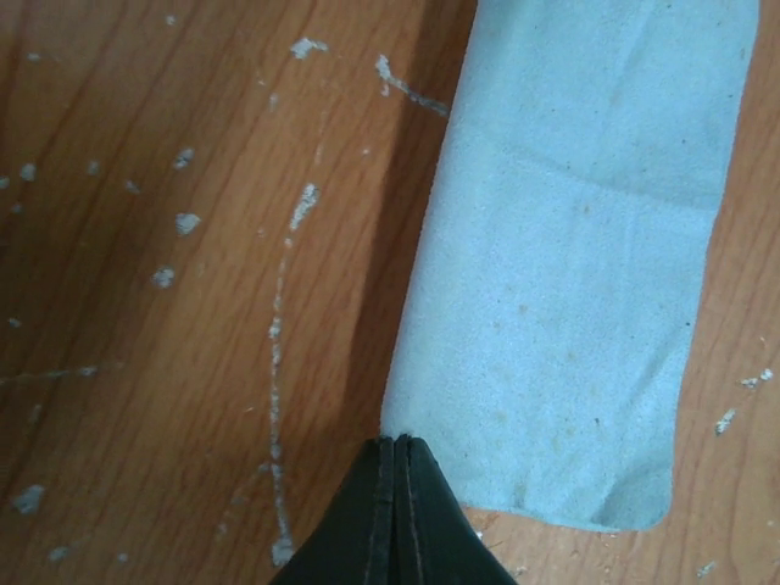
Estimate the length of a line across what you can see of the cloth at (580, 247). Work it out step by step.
Physical span ≈ 6.4 cm
Endpoints: (425, 220), (703, 270)
Apparent span = √((703 - 425)² + (270 - 220)²) = 282 px
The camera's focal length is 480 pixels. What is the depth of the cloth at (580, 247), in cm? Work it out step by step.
Depth = focal length · physical span / apparent span = 480 · 6.4 / 282 = 10.9 cm
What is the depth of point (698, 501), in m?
0.11
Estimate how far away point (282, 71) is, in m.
0.10
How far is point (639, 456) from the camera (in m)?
0.10
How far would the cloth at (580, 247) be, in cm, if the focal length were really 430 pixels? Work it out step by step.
Depth = focal length · physical span / apparent span = 430 · 6.4 / 282 = 9.8 cm
